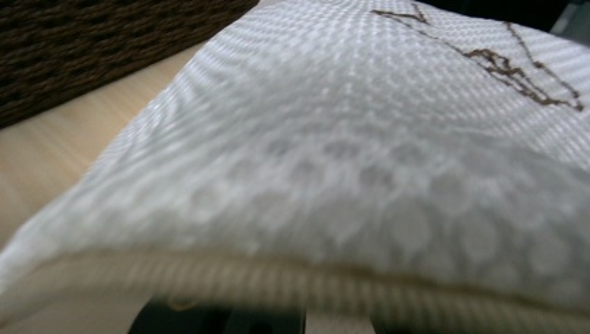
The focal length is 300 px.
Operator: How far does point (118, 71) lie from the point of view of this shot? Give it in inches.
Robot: 10.0 inches from the camera.
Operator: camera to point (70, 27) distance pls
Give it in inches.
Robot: Roughly 8.3 inches.
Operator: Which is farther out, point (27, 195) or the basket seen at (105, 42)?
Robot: I'd go with the basket seen at (105, 42).
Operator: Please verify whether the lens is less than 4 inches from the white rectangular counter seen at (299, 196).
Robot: There isn't a white rectangular counter in this view.
